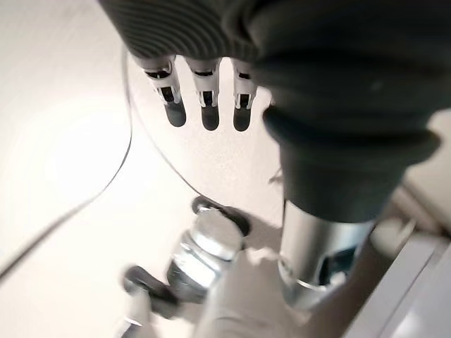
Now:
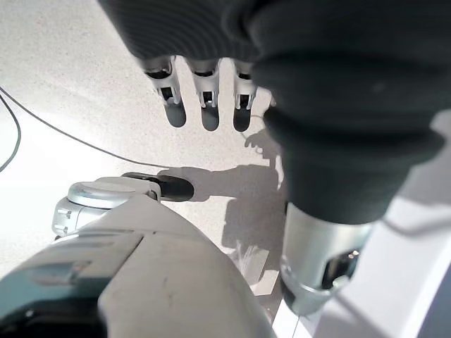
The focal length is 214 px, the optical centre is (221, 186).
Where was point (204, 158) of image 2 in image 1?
[273, 200]
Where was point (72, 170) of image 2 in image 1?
[166, 182]
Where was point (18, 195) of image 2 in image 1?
[122, 190]
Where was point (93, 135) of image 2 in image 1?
[190, 158]
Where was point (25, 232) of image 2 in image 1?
[116, 221]
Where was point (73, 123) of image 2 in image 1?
[179, 145]
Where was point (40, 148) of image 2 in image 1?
[149, 159]
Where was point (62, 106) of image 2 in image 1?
[175, 131]
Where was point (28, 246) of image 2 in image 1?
[113, 233]
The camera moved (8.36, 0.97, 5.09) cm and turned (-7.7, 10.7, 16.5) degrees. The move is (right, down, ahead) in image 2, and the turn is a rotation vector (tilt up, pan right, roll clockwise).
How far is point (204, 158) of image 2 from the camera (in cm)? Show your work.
Same point in image 1: (273, 200)
Lens distortion: small
With the camera's turn undone = (273, 200) rotated by (7.7, -10.7, -16.5) degrees = (230, 162)
Parallax in x = 230 − 204 = 26 px
Pixels from centre = 230 − 221 = 9 px
Depth = (focal length × move right − pixels from centre × move ahead) ÷ parallax = (214 × 8.36 − 9 × 5.09) ÷ 26 = (1789.04 − 45.81) ÷ 26 = 1743.23 ÷ 26 = 67.0 cm
